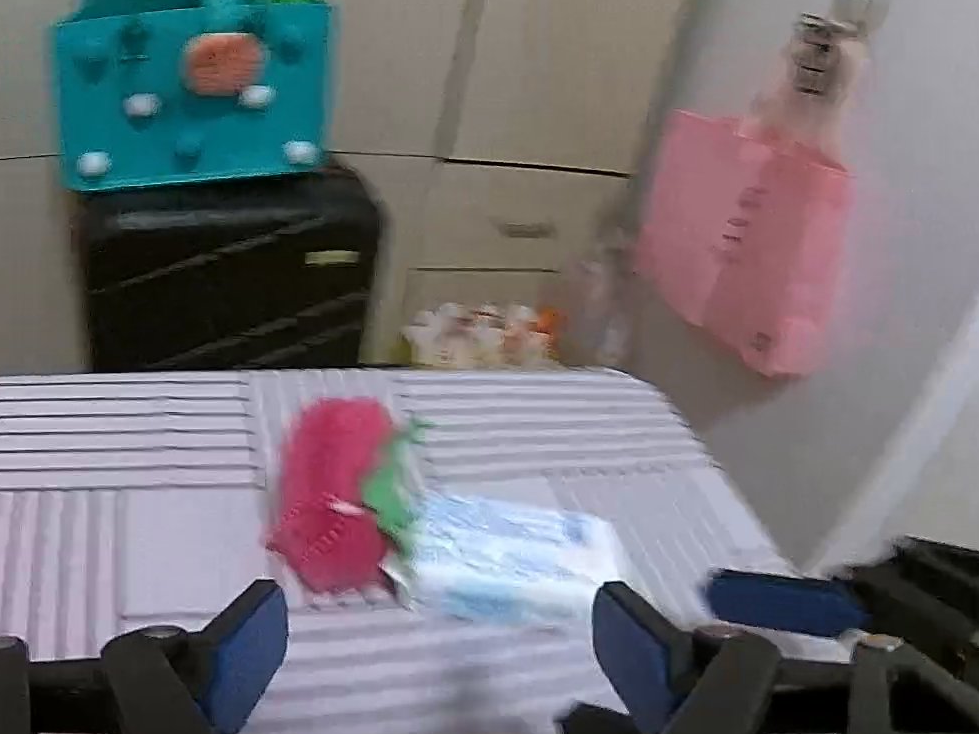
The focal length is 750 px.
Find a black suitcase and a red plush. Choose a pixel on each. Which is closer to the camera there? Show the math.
Black suitcase: pixel (255, 271), depth ≈ 79.2 cm
Red plush: pixel (327, 537), depth ≈ 23.7 cm
Comparison: 23.7 < 79.2
Answer: red plush
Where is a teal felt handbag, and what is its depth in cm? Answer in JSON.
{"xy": [188, 72], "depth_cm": 64.0}
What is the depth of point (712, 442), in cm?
101.5
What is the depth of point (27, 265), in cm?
89.7
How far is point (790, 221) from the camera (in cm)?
76.4
